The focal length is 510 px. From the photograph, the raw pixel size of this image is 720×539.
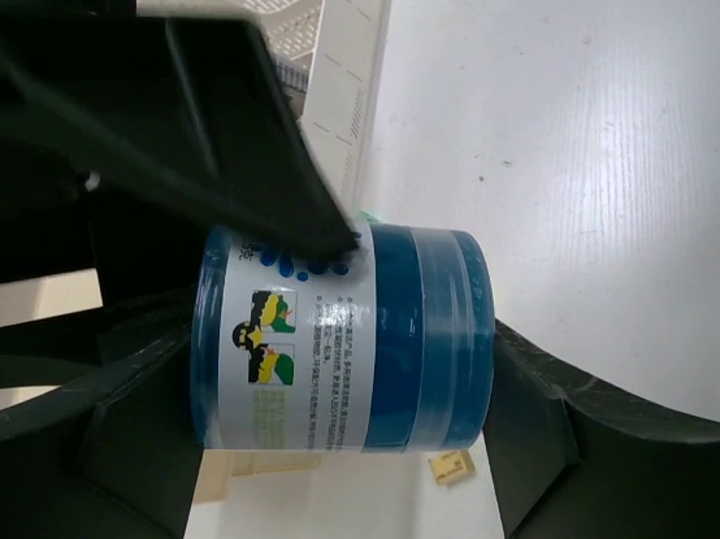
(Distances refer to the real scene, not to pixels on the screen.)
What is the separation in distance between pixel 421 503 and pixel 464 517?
1.66 inches

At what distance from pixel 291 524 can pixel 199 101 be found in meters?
0.51

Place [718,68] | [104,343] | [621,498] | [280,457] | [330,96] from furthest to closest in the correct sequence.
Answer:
[330,96] > [280,457] > [718,68] > [104,343] > [621,498]

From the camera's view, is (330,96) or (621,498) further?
(330,96)

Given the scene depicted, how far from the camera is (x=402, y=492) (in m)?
0.45

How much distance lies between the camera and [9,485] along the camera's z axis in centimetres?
6.1

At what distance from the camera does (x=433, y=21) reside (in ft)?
1.82

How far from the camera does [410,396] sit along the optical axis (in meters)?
0.12

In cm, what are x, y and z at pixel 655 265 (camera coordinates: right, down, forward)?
(20.9, -0.3, 35.5)

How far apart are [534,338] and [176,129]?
1.147 feet

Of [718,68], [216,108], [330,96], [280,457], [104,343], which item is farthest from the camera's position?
[330,96]

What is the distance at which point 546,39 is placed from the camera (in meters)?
0.46

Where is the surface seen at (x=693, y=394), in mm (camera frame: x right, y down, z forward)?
(216, 81, 324)

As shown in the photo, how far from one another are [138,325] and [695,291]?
341 mm

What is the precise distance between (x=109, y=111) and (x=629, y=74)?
1.340ft

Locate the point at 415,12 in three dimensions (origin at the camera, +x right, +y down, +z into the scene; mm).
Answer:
(63, -294, 577)

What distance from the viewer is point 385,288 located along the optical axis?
0.383 feet

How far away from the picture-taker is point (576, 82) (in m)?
0.43

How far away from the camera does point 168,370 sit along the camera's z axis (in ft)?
0.36

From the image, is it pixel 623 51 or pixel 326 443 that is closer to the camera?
pixel 326 443

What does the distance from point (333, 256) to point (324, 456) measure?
1.489 ft

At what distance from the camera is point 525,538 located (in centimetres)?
9.9

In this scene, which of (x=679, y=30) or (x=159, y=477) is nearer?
(x=159, y=477)
